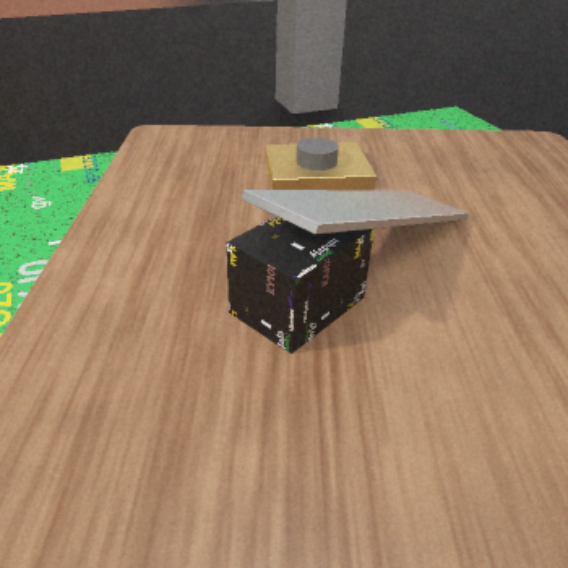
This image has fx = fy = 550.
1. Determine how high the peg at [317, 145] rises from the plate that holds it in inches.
0.6 inches.
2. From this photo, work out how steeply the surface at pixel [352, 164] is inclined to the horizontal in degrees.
0°.
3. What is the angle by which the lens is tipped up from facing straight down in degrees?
53°.
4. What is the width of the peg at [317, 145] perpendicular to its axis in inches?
1.3 inches.
